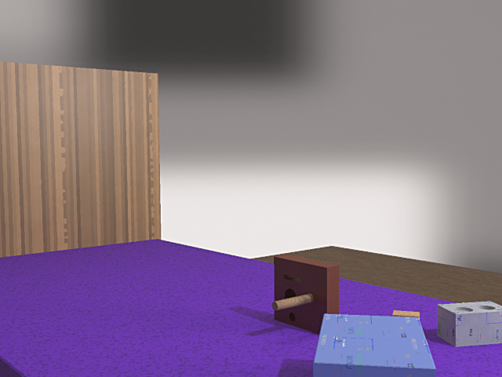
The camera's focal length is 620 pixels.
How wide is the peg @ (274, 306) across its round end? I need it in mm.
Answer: 12
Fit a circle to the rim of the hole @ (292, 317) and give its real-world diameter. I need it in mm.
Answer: 13
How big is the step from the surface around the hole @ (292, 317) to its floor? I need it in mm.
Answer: 8
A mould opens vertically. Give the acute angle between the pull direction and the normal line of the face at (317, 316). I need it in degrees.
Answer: 90
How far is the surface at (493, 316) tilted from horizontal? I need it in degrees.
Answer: 89
